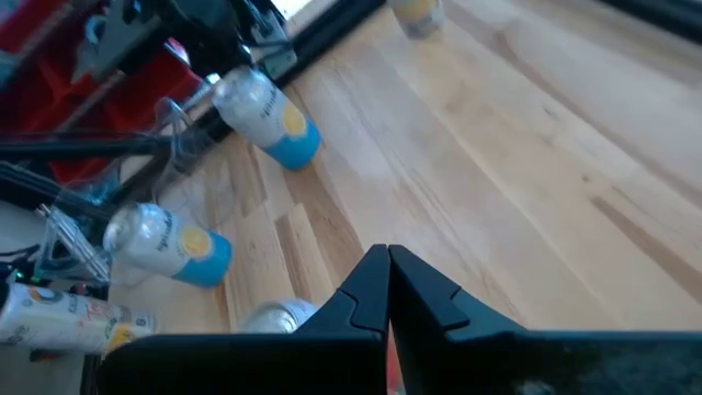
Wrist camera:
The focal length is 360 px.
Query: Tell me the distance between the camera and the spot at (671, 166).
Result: About 249 mm
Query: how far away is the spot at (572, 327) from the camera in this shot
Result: About 238 mm
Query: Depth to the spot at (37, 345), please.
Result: About 359 mm
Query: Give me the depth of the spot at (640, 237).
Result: About 240 mm
